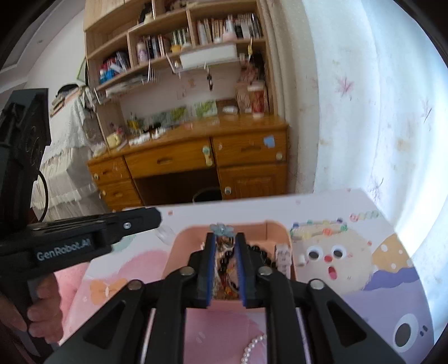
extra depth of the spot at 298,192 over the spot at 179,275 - 0.619 m.
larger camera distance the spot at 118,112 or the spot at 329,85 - The spot at 118,112.
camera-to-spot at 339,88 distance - 0.286 m.
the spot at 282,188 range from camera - 0.850 m.
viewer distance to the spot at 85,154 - 0.896 m.
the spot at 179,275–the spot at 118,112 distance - 1.500 m.
